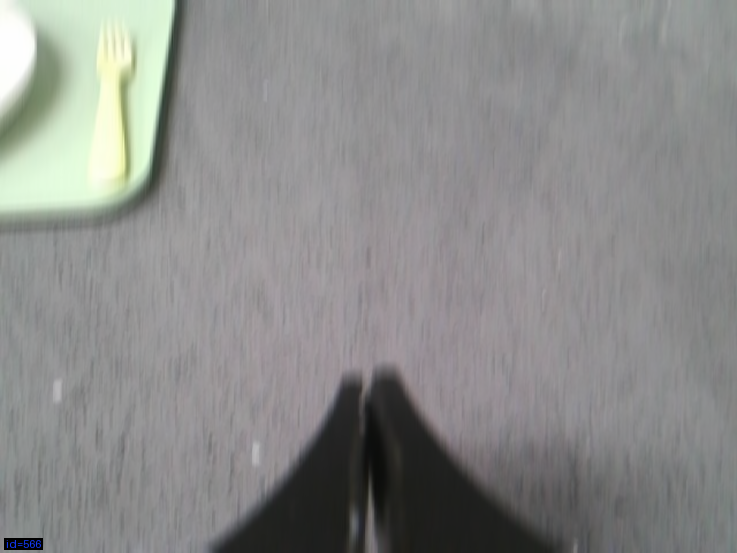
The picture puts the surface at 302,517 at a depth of 6.7 centimetres.
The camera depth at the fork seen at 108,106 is 39.6 centimetres.
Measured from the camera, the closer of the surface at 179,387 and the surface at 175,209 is the surface at 179,387.
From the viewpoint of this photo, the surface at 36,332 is 30.2 centimetres away.
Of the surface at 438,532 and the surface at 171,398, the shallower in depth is the surface at 438,532.
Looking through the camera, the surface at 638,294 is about 32.4 centimetres away.
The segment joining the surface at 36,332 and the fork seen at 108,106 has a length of 17.3 centimetres.
